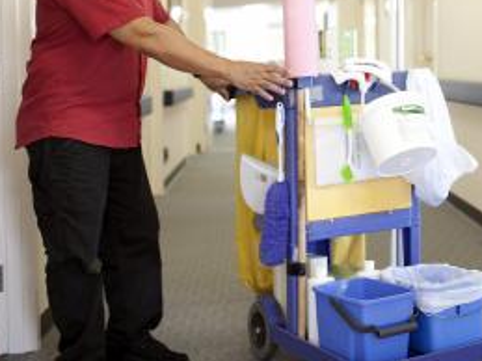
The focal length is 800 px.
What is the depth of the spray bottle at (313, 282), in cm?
243.2
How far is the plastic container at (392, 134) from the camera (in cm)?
225.8
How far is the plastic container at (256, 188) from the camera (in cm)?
260.4
